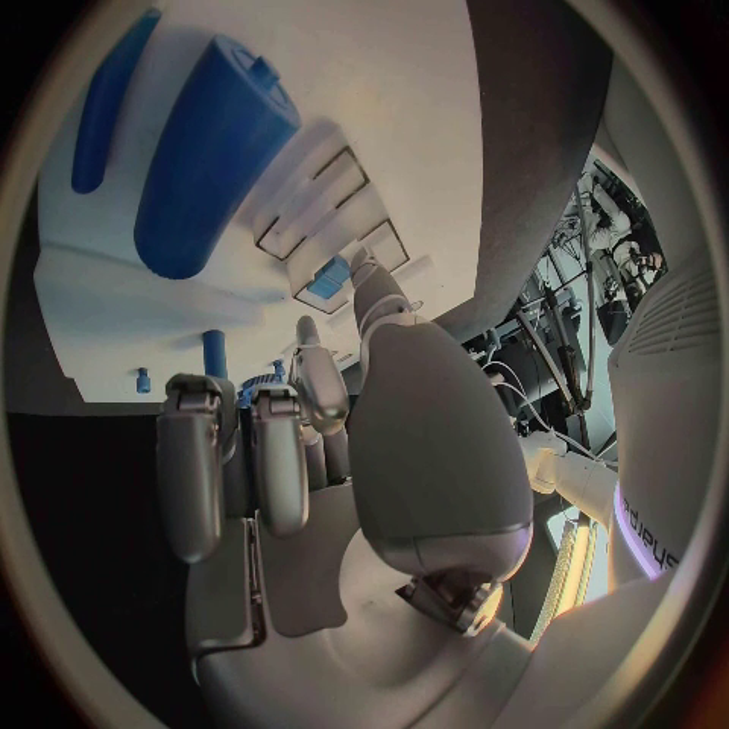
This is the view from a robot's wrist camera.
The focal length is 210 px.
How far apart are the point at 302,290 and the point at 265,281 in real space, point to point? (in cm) 2.8 centimetres.
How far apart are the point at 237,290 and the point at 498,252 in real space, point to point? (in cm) 25.6 centimetres.
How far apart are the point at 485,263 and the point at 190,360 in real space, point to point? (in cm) 31.1 centimetres.
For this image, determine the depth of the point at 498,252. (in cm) 18.7 centimetres.
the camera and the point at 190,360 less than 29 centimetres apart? Yes.
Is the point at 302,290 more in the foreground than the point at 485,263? Yes.
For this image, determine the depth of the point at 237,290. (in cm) 12.0 centimetres.
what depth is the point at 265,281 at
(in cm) 12.4 centimetres.
